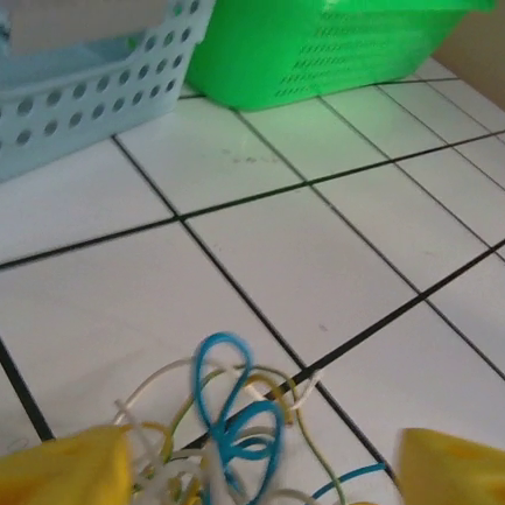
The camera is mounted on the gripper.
If the camera turned toward the blue basket at (23,93) and badly overshot, from which edge of the view would the blue basket at (23,93) leave, left or right?
=> right
If the blue basket at (23,93) were nudged away from the picture's centre line, which way would it travel, right or left?
=> left
